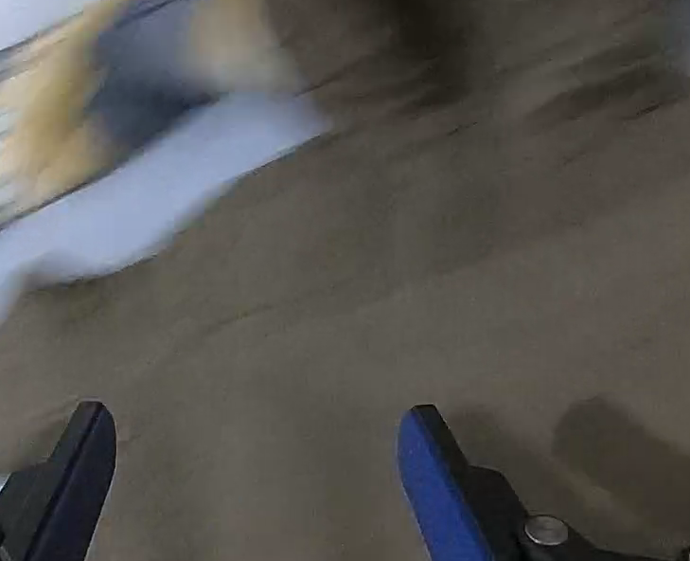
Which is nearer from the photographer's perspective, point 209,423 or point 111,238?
point 209,423

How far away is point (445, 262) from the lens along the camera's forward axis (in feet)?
0.870

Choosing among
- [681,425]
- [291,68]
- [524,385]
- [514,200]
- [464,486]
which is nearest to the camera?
[464,486]

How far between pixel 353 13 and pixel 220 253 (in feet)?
0.531

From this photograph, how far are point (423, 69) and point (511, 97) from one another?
7.0 centimetres

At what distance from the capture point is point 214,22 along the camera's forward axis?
455 mm

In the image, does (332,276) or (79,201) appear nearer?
(332,276)

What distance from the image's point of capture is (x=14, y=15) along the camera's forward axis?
3.114 feet

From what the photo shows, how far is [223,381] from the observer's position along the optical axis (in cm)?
23.7

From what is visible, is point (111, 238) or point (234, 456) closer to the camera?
point (234, 456)

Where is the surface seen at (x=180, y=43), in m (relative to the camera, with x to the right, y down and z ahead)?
(-0.142, -0.212, 0.473)

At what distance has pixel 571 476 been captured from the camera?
15.6cm

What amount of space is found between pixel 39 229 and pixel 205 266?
35.7 cm

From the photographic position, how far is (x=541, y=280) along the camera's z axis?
209 millimetres

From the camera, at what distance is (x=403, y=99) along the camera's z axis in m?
0.319

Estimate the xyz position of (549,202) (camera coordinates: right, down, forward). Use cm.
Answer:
(9.7, -3.6, 26.2)

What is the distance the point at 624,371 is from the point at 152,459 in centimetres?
17.9

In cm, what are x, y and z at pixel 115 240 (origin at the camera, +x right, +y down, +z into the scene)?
(-20.2, -3.5, 48.4)

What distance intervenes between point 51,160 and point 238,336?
419 millimetres

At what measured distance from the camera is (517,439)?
0.170 metres

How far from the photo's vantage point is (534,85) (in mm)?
272

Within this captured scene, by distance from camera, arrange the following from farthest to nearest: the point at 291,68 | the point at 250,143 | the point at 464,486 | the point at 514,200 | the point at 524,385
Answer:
the point at 250,143 > the point at 291,68 > the point at 514,200 > the point at 524,385 > the point at 464,486

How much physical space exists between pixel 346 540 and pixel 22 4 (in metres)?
1.167
